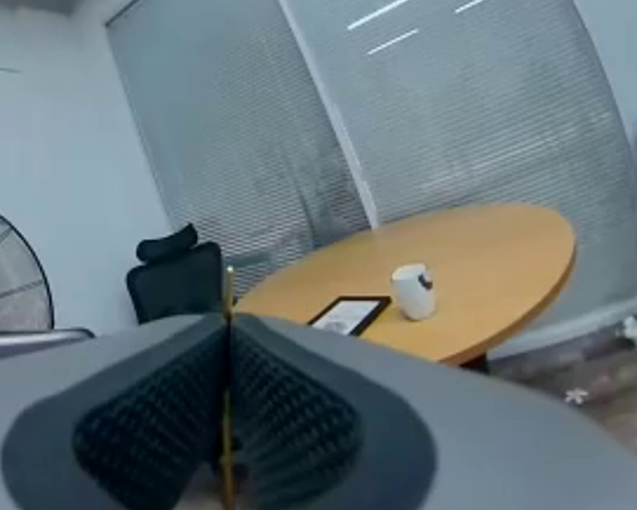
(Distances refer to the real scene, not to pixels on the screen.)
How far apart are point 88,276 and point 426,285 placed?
155.9 cm

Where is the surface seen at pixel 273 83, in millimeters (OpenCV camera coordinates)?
(-178, -759, 1458)

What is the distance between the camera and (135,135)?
1.724 metres

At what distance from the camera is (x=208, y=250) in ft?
5.552

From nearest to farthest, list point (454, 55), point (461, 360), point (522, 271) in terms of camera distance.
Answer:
1. point (461, 360)
2. point (522, 271)
3. point (454, 55)

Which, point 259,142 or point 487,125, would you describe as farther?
point 259,142

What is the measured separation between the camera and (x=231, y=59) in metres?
1.456

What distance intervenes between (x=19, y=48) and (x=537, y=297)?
238.0 centimetres

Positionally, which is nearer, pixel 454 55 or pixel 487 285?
pixel 487 285

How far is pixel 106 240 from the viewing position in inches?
65.79

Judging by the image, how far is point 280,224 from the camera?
5.593ft

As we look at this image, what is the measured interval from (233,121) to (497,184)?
3.868 ft

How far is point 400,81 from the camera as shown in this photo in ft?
4.342

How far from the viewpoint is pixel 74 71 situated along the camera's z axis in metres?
1.561

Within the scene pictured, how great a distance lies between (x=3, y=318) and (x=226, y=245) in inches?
43.51

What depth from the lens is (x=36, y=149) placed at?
1.353 meters

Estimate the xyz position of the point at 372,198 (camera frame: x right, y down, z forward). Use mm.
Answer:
(233, -231, 1534)

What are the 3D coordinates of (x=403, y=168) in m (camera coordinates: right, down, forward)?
(0.354, -0.340, 1.453)

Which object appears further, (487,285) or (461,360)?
(487,285)

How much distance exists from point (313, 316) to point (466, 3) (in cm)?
125.3

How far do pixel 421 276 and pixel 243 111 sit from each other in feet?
3.944

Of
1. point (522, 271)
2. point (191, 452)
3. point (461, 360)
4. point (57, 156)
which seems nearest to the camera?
point (191, 452)

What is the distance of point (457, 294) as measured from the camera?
78.0cm
